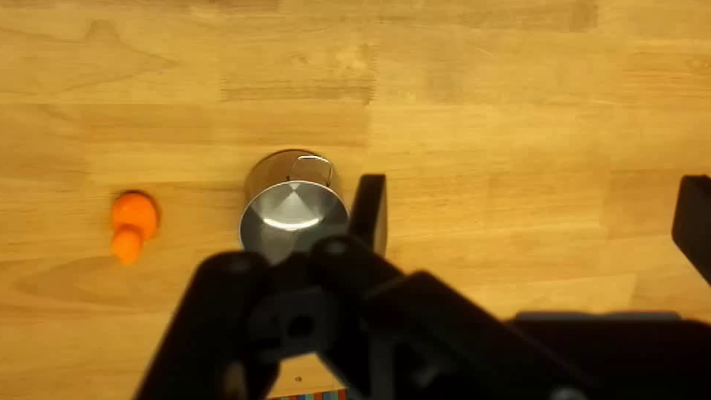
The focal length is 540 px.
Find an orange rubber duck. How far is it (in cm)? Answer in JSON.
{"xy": [134, 218], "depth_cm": 46.8}
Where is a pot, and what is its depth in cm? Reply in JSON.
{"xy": [291, 210], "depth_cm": 51.7}
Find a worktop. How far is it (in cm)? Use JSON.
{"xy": [486, 112], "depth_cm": 53.6}
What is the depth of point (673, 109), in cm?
58.8
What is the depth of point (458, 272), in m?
0.618
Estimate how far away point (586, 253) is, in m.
0.650
